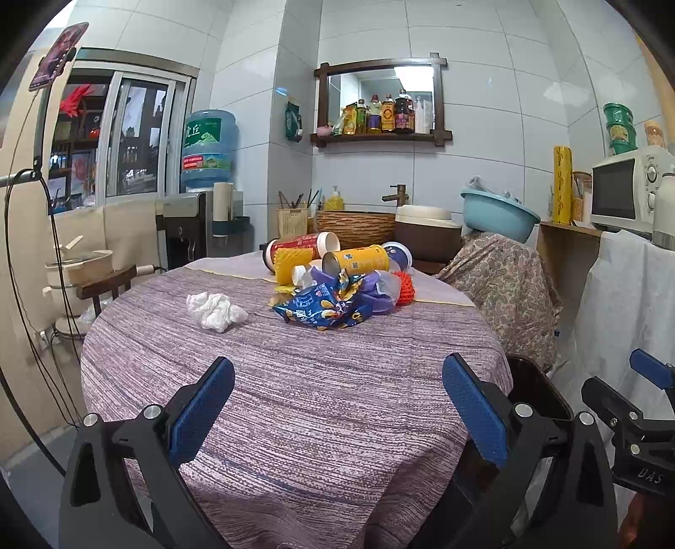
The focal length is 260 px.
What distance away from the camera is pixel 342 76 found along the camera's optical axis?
1185 millimetres

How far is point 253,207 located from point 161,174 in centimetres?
56.7

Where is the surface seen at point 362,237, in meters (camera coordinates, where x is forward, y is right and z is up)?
(0.986, 0.090, 0.175)

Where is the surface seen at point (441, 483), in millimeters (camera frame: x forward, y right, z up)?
(195, 107, -209)

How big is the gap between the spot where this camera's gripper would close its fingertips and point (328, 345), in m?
0.215

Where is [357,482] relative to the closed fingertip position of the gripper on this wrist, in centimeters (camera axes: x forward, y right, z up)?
(2.2, 1.4, -11.5)

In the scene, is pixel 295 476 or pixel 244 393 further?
pixel 244 393

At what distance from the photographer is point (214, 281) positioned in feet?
1.845

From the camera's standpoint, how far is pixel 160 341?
301mm

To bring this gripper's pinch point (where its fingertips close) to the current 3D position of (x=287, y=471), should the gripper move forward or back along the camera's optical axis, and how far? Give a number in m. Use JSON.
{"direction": "forward", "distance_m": 0.024}

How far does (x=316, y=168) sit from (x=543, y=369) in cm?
152.6

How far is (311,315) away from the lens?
14.60 inches

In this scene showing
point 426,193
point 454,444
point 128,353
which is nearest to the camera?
point 454,444

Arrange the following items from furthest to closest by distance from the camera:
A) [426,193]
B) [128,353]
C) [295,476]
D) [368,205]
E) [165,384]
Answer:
[368,205] > [426,193] > [128,353] > [165,384] > [295,476]

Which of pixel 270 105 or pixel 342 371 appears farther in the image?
pixel 270 105

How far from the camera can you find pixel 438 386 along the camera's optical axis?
0.257 meters

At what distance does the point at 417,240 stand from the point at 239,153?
966 mm

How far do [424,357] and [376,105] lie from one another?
4.268ft

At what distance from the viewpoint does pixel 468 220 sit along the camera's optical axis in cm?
90.6

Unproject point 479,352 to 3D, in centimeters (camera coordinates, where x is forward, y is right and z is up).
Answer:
(31.4, 19.5, -9.6)

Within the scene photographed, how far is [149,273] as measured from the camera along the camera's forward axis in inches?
32.19

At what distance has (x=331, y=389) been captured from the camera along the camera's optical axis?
9.97 inches

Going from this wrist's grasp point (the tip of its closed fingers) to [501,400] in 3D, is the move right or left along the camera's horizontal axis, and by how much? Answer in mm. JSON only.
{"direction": "right", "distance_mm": 57}

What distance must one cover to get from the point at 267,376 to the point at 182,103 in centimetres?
152.3

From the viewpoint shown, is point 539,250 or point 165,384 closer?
point 165,384

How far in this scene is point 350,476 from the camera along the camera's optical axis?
0.506 feet

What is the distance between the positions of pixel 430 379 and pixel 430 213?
0.667m
